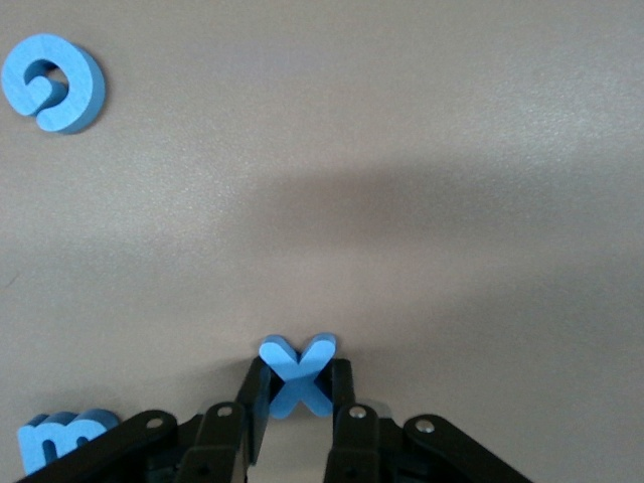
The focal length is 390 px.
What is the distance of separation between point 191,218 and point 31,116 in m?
0.067

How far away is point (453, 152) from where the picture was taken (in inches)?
5.75

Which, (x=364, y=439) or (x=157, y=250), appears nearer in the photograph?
(x=364, y=439)

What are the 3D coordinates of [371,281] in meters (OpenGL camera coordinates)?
(0.018, -0.014, -0.153)

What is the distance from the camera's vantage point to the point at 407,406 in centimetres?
15.9

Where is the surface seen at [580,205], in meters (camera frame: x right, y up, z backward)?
(0.098, 0.015, -0.148)

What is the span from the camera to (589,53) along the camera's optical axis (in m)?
0.141

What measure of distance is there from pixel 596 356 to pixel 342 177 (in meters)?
0.125

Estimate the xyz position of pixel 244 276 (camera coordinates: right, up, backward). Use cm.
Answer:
(-3.2, -1.2, -15.2)

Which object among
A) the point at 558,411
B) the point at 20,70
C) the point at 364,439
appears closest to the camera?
the point at 364,439

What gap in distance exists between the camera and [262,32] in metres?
0.141

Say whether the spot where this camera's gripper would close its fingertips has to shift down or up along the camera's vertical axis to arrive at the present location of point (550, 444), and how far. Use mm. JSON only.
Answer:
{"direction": "down", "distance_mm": 21}

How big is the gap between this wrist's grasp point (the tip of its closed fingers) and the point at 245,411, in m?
0.045

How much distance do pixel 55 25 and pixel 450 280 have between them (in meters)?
0.174

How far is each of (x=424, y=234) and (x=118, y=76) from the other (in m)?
0.129

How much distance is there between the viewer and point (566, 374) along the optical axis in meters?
0.157

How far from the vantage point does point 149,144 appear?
14.6cm

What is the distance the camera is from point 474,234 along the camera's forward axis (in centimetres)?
15.0

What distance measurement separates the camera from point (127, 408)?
0.525ft

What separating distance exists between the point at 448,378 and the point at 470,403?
0.014 meters

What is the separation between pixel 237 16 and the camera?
0.140m

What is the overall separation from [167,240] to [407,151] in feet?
0.321

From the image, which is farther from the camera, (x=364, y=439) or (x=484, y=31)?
(x=484, y=31)

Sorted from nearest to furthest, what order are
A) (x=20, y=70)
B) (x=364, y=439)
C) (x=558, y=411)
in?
(x=364, y=439) → (x=20, y=70) → (x=558, y=411)

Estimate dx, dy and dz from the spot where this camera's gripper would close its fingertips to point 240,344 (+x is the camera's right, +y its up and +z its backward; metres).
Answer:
(-0.023, 0.023, 0.008)

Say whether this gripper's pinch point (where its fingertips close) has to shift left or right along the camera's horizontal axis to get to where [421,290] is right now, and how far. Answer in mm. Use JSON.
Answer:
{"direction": "right", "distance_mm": 48}
